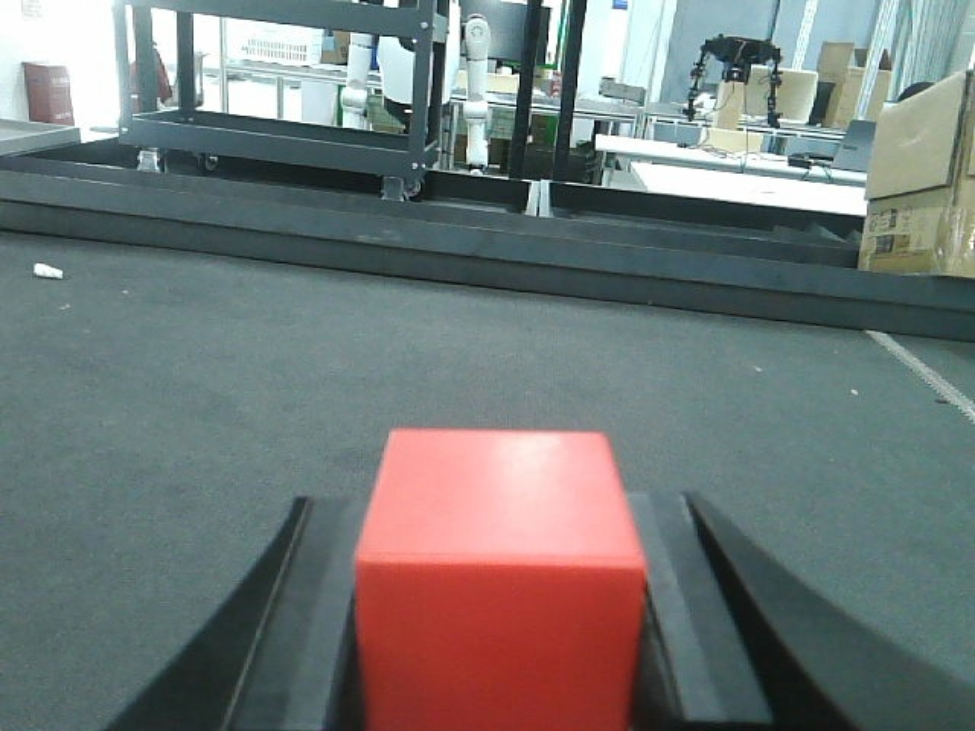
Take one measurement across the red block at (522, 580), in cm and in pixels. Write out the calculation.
Real size ≈ 3.4 cm
Endpoints: (357, 580), (645, 580)
Size in pixels = 645 - 357 = 288 px
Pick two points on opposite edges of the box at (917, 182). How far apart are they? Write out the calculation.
Real size ≈ 24.4 cm
Endpoints: (917, 95), (917, 271)
Size in pixels = 271 - 95 = 176 px
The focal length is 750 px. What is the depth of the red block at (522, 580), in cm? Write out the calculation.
Distance from the camera = focal length · real size / size in pixels = 750 · 3.4 / 288 = 8.9 cm
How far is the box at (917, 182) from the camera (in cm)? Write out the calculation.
Distance from the camera = focal length · real size / size in pixels = 750 · 24.4 / 176 = 104.0 cm
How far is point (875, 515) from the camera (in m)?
0.570
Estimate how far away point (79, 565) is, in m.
0.445
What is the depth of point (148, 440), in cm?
57.9
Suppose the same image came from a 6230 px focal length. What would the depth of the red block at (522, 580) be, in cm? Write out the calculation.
Distance from the camera = focal length · real size / size in pixels = 6230 · 3.4 / 288 = 73.5 cm
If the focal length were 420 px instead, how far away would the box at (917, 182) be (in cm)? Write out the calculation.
Distance from the camera = focal length · real size / size in pixels = 420 · 24.4 / 176 = 58.2 cm
